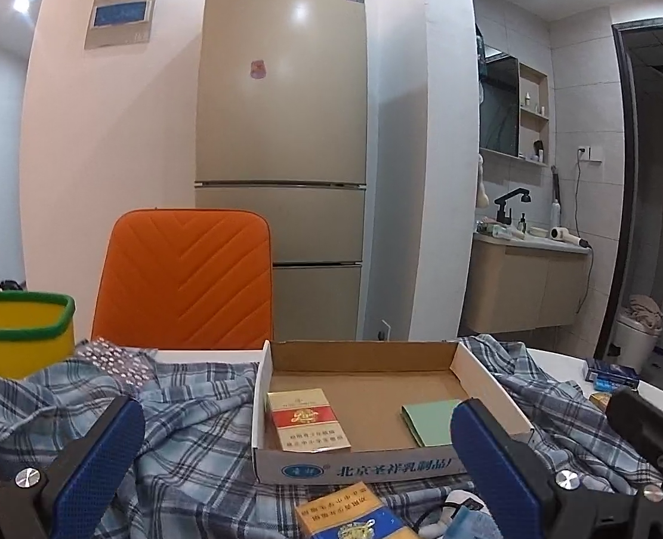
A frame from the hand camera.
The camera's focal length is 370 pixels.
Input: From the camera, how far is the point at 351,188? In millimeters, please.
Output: about 1104 mm
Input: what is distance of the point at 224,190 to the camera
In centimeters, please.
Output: about 99.9 cm
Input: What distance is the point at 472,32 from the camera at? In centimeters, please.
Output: about 115.9 cm
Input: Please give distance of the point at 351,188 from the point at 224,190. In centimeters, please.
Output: about 37.9 cm
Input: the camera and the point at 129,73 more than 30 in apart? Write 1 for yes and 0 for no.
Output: 1
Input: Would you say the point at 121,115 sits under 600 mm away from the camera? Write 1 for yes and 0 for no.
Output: 0
